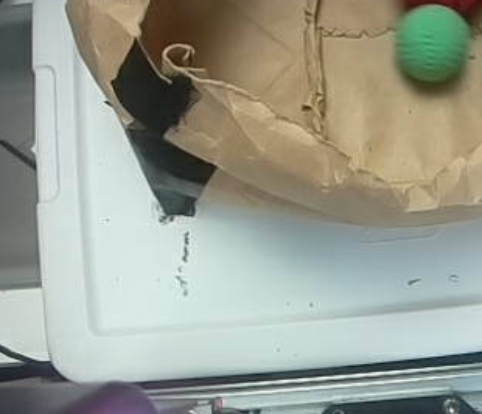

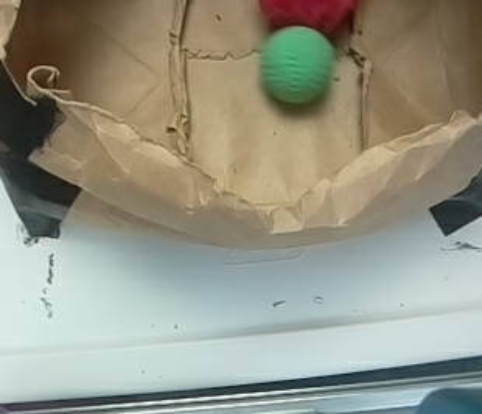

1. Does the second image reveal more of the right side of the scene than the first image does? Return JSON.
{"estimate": "yes"}
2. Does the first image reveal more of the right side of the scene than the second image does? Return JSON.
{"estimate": "no"}
